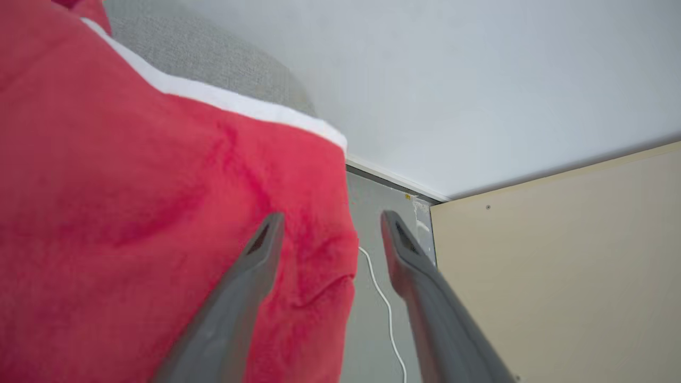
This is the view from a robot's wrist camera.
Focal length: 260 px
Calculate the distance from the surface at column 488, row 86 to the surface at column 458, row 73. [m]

Close to 0.064 m.

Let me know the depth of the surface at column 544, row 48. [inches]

Roughly 14.0 in from the viewpoint.

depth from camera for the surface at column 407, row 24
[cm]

Roughly 33.1 cm from the viewpoint.

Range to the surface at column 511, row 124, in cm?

Looks like 50.8 cm.

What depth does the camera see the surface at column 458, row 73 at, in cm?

Roughly 39.3 cm from the viewpoint.

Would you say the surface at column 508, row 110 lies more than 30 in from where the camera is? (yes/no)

no

